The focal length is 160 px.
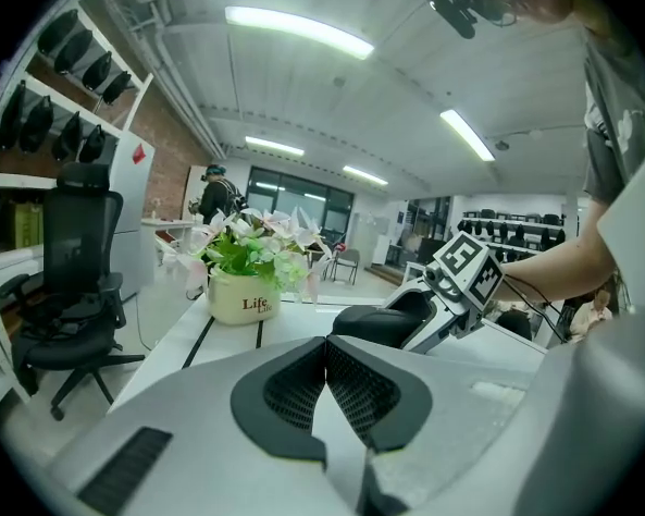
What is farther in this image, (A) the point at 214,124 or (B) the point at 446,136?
(A) the point at 214,124

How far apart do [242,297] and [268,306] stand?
1.89 inches

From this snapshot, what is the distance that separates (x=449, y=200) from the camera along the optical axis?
19.488 ft

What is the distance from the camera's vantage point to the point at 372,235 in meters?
5.084

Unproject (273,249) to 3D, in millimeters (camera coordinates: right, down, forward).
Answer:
(-58, -10, 192)

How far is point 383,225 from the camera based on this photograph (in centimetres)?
511.4

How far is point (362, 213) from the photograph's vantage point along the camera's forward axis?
15.826 ft

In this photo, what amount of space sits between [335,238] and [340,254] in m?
1.694

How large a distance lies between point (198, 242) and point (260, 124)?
337.0cm

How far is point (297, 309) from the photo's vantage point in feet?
1.061

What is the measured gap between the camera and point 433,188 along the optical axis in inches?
152.83

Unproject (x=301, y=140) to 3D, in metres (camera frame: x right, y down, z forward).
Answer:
(-0.445, -2.446, 2.980)

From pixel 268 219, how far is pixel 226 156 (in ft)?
15.972

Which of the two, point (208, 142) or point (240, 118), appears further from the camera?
point (208, 142)

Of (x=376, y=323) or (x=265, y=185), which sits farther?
(x=265, y=185)

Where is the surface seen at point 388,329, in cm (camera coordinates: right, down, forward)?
(8.7, 9.5, 20.0)

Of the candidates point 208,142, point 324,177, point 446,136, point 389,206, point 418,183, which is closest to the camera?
point 446,136

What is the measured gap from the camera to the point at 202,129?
216.7cm

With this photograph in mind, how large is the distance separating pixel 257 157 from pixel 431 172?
4350mm

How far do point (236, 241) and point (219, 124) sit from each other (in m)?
4.089

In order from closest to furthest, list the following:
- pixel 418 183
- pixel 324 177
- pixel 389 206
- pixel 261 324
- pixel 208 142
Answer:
pixel 261 324
pixel 208 142
pixel 418 183
pixel 324 177
pixel 389 206

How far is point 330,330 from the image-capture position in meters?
0.272

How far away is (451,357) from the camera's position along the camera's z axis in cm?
21.5
